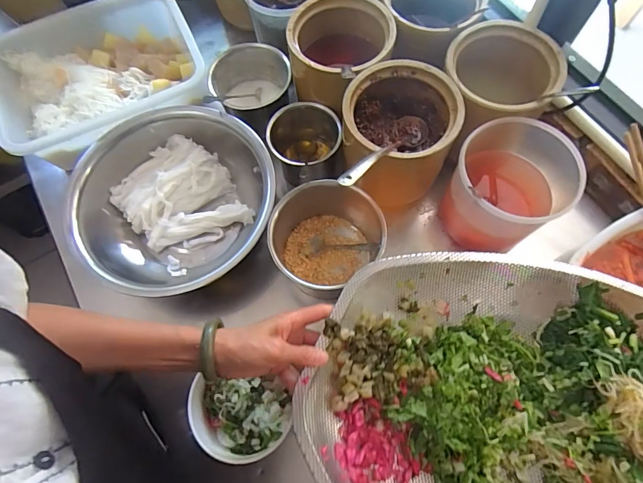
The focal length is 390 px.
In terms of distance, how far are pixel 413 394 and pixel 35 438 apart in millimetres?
350

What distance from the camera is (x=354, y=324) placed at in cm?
44.9

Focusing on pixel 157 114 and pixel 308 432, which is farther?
pixel 157 114

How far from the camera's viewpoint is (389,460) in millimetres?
430

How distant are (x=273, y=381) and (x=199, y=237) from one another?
0.898 feet

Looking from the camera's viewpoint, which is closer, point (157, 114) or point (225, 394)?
point (225, 394)

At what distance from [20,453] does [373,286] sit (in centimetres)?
33.5

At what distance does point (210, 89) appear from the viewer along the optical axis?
627mm

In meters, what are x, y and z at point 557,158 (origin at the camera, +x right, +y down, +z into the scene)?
(0.383, -0.134, 0.633)

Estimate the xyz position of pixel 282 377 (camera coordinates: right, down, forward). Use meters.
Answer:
(-0.043, 0.150, 0.436)

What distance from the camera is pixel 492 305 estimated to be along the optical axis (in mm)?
484

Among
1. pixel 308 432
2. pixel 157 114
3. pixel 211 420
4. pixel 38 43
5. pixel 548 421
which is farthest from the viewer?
pixel 38 43

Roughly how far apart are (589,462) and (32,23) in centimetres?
106.0

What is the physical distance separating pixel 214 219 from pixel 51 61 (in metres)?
0.45

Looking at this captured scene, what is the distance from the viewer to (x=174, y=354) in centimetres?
39.6

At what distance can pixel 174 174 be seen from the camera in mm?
640

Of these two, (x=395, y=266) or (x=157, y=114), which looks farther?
(x=157, y=114)

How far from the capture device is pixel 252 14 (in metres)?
0.65

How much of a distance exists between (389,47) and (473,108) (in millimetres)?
154

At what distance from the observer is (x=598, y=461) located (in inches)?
16.55

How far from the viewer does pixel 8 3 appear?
69.2 centimetres

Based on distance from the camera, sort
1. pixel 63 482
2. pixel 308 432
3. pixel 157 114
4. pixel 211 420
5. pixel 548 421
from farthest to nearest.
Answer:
pixel 157 114 > pixel 211 420 > pixel 548 421 > pixel 308 432 > pixel 63 482

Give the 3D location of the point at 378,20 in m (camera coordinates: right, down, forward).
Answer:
(0.094, -0.361, 0.636)
